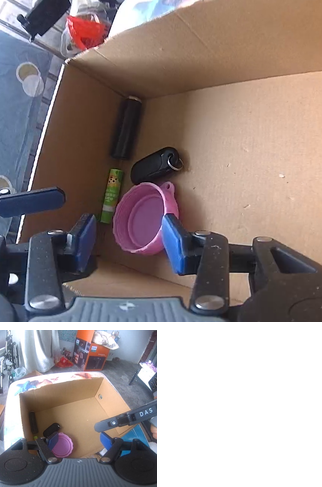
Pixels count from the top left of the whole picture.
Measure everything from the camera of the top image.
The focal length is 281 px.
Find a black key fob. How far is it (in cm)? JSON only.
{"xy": [155, 166], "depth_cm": 30.6}
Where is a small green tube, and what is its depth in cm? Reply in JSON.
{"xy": [110, 194], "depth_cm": 33.9}
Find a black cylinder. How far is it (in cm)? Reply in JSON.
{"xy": [126, 130], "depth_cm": 35.2}
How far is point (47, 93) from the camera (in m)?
1.485
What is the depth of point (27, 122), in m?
1.403
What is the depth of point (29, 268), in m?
0.070
